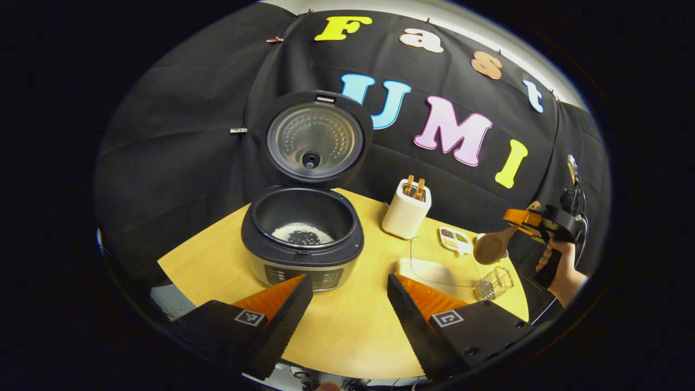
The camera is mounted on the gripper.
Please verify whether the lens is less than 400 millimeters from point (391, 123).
no
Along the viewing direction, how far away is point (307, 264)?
The camera is 233 millimeters from point (307, 264).
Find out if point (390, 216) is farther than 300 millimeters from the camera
yes
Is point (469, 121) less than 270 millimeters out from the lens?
no
